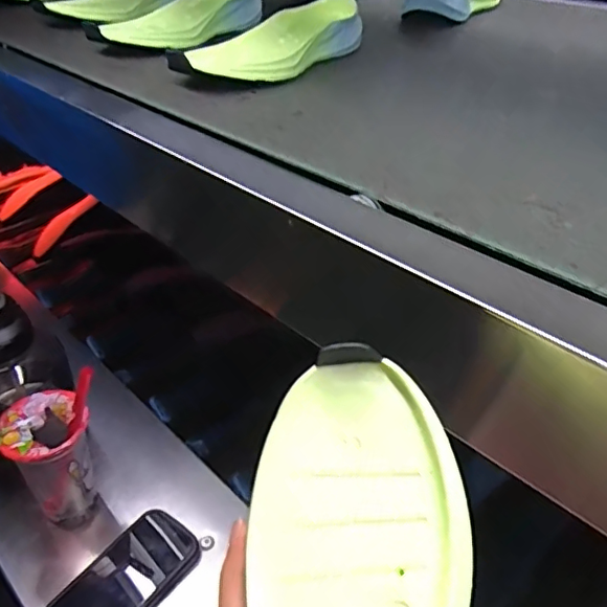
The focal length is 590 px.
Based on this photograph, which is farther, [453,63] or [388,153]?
[453,63]

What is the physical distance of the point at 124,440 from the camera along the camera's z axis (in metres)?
0.780

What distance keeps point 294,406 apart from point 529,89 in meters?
0.442

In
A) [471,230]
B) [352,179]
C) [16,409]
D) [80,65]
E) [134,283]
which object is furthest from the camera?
[134,283]

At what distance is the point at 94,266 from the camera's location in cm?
113.6

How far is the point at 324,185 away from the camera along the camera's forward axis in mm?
409

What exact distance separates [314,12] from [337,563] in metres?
0.619

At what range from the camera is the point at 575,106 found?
0.535 metres

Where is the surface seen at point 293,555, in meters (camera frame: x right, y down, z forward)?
(-0.005, 0.116, 0.272)

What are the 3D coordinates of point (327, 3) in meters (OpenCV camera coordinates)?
(0.027, -0.350, 0.682)

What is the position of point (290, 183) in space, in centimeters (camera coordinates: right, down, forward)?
(-0.9, -8.4, 41.2)

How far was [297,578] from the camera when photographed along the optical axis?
0.268 meters

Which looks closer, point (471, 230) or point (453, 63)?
point (471, 230)

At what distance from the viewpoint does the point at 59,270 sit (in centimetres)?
112.7

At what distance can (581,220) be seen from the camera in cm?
36.9

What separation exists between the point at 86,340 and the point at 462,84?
735 millimetres

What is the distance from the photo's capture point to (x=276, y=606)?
10.39 inches

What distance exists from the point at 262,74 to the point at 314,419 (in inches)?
16.15

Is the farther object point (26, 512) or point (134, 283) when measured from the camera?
point (134, 283)

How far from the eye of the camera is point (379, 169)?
16.76 inches

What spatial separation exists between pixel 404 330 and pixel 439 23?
0.432 metres

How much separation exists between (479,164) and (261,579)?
0.316 metres

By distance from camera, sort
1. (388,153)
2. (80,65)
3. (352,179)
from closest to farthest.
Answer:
1. (352,179)
2. (388,153)
3. (80,65)
